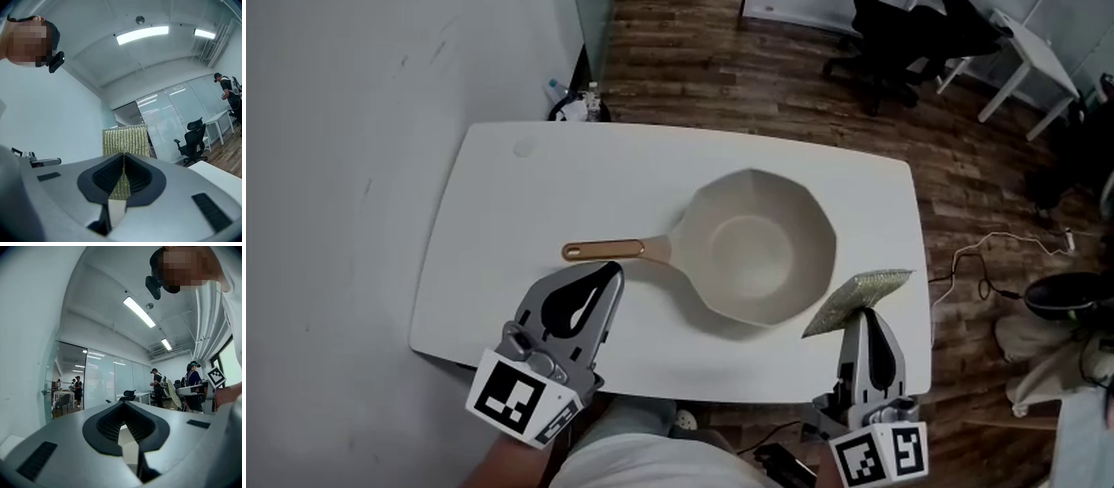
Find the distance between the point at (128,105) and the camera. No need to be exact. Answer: 2.5 meters
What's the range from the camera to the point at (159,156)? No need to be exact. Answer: 1.8 meters
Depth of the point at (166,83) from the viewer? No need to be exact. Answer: 2.1 meters
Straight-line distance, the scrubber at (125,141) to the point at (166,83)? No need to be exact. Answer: 2.9 meters
